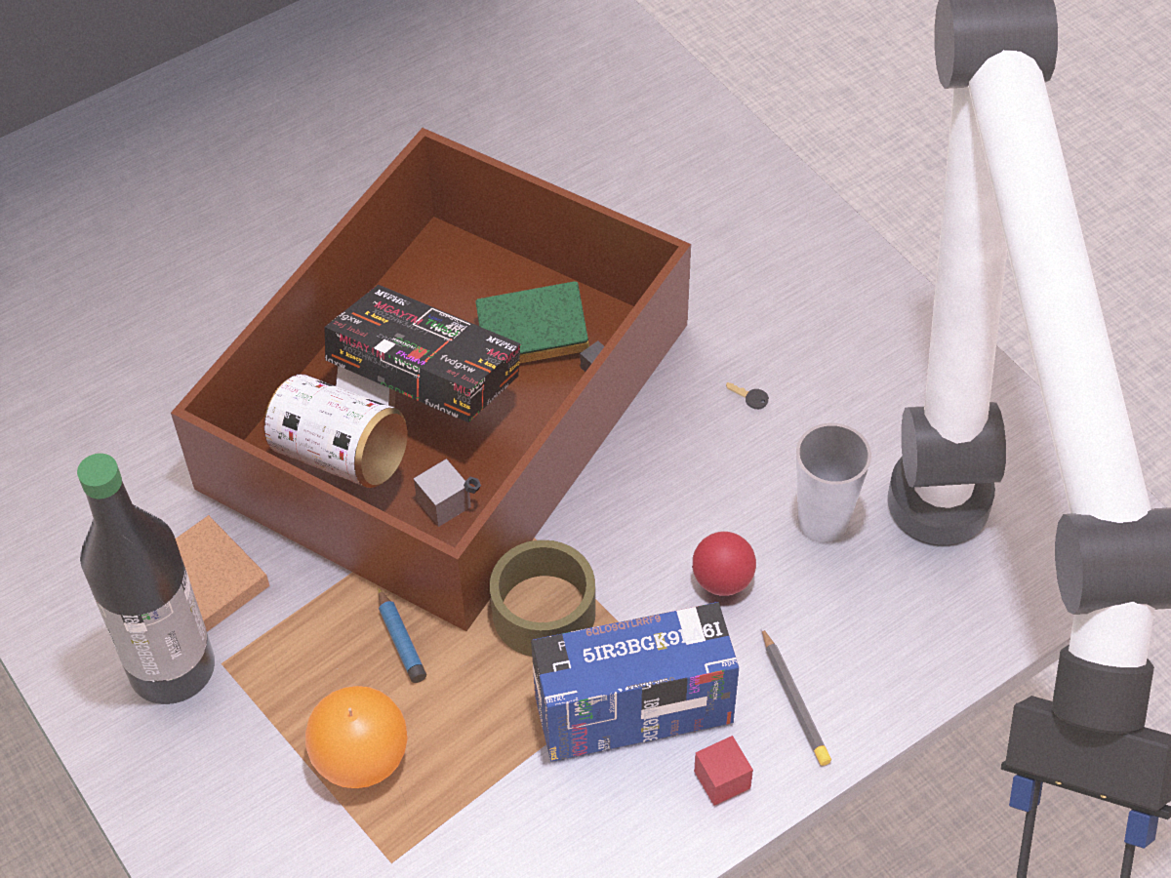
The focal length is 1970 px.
Estimate how far from the lens the key @ 750,396 is. [feet] Return JSON. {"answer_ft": 6.2}
Depth estimate for the box @ 219,571, please. [feet] Return JSON. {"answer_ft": 5.7}
From the viewpoint of this shot, is the can @ 336,430 under 4 ft away? Return JSON. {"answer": false}
